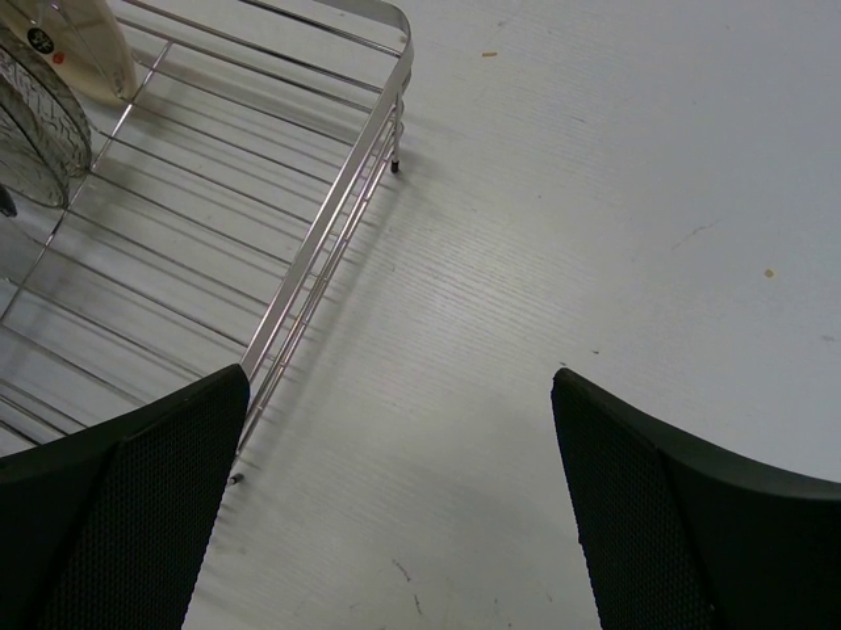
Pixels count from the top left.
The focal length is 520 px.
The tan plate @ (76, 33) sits thirty-five centimetres from the camera.
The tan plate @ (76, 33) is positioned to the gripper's left.
